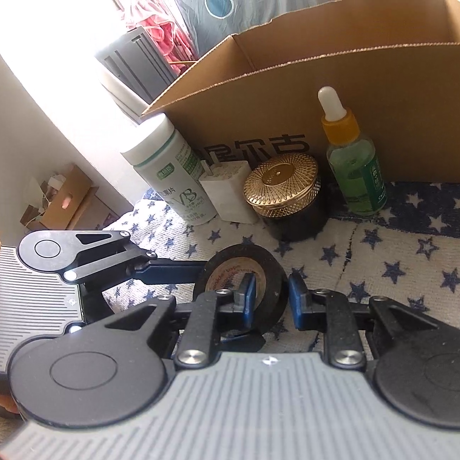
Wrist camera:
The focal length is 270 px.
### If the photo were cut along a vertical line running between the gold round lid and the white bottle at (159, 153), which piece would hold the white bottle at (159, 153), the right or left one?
left

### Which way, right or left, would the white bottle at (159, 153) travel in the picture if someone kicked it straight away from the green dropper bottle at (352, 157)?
left

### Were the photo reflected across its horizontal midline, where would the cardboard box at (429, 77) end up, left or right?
right

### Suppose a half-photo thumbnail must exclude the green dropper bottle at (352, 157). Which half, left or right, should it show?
left

